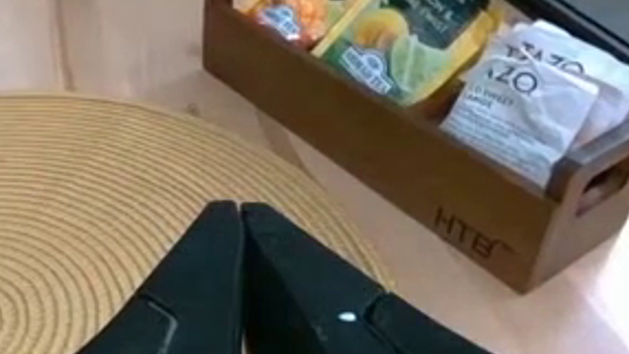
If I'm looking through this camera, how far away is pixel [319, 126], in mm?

386mm

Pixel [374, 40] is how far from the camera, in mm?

371mm

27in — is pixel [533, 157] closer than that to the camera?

yes

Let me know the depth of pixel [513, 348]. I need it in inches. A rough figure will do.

12in

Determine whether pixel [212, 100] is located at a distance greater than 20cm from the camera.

yes

